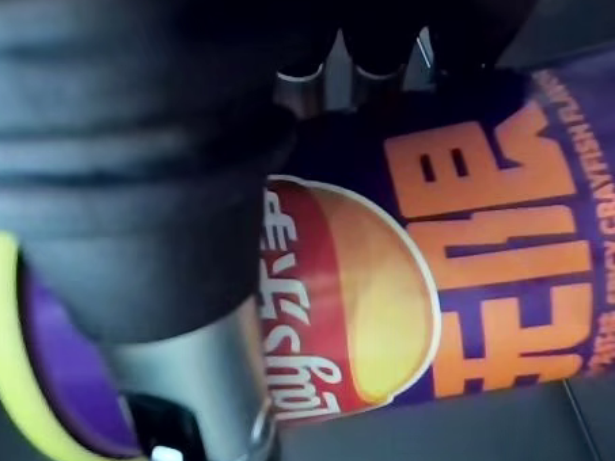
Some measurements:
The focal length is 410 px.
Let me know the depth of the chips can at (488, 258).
3.0 inches.
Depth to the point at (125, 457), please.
3.7 inches.
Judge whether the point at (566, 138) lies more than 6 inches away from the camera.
Nope.
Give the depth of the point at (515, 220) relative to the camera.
3.0 inches.
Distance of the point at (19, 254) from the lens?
3.2 inches.
